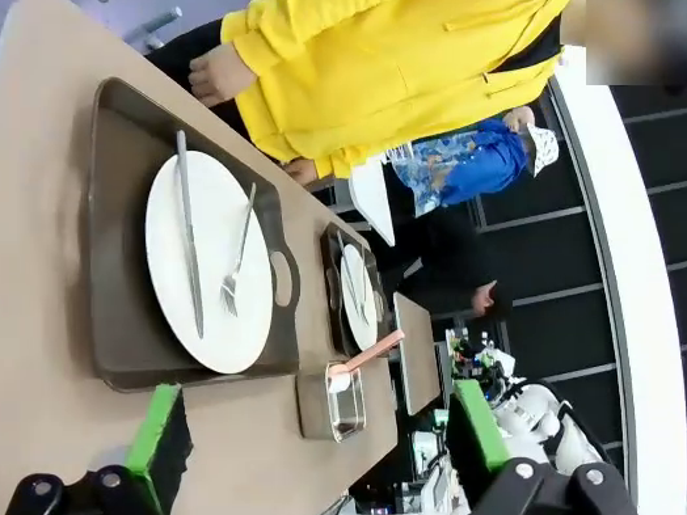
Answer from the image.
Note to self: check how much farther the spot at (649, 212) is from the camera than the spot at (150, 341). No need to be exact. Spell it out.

One hundred fifteen inches

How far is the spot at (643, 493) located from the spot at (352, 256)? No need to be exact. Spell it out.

One hundred thirty-two inches

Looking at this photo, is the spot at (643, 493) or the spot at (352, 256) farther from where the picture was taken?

The spot at (643, 493)

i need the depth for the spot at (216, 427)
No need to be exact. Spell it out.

Nineteen inches

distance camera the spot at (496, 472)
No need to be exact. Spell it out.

Four inches

